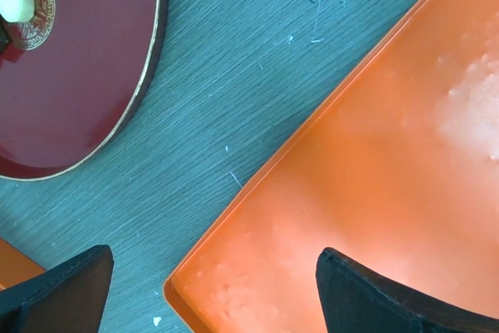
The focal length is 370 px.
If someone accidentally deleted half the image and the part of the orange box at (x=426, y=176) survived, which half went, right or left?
left
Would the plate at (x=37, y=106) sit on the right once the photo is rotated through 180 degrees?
yes
